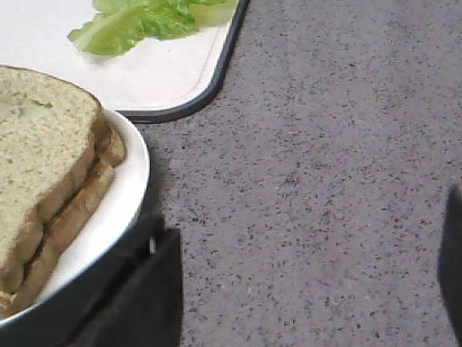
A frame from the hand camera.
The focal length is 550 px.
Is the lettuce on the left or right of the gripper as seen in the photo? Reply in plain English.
The side of the gripper that the lettuce is on is the left.
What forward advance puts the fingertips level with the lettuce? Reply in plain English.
Only counting the approach direction, the lettuce is forward of the fingertip plane by 39 cm.
